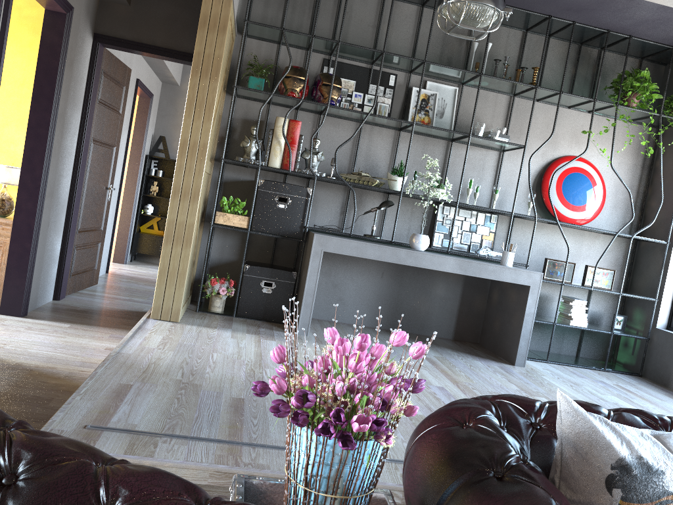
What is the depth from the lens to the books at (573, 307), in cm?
595.4
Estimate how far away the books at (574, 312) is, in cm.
595.0
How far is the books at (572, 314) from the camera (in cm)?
595.3
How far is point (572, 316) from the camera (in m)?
5.934
